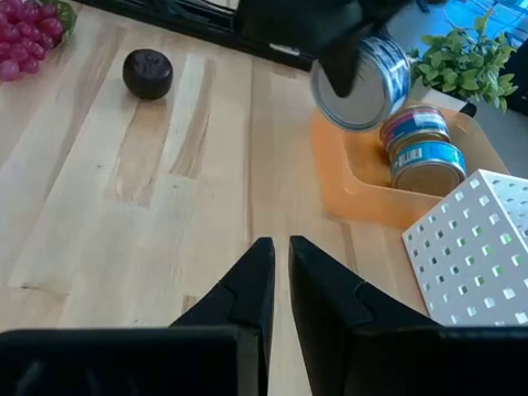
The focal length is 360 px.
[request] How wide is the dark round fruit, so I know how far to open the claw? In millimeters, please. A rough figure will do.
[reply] 53 millimetres
